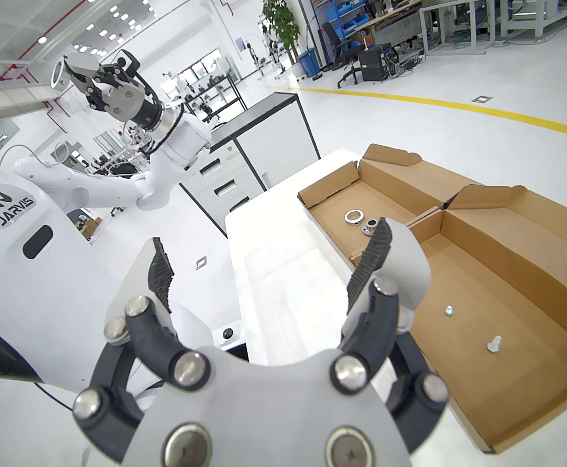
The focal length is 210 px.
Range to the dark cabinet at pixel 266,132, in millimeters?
approx. 1024 mm
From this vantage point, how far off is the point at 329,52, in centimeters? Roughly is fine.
approx. 415 cm
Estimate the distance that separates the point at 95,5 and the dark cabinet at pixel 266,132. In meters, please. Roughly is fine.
approx. 5.91 m
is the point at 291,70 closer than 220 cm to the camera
no
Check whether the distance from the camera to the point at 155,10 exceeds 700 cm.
no
